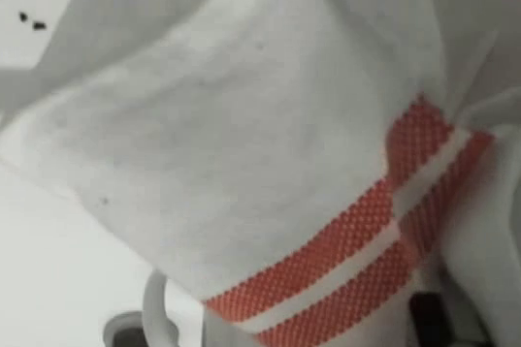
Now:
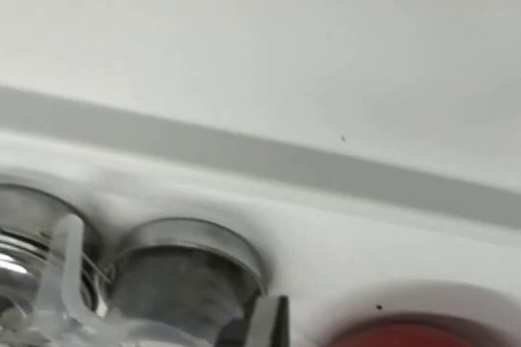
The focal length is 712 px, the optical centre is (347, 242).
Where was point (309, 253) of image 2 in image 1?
out of view
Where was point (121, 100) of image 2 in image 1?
out of view
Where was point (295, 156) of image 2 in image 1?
out of view
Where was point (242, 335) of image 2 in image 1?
on the gripper
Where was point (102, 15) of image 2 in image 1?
out of view
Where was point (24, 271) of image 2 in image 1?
out of view
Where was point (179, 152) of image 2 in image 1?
out of view
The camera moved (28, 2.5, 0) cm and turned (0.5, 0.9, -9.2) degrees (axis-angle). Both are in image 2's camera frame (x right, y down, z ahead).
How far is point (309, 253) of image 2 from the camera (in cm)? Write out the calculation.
Match in image 1: out of view, so can't triangulate
Depth by eye ≈ 42.7 cm
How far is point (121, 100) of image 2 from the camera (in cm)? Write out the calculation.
Match in image 1: out of view, so can't triangulate
Depth by eye ≈ 34.2 cm
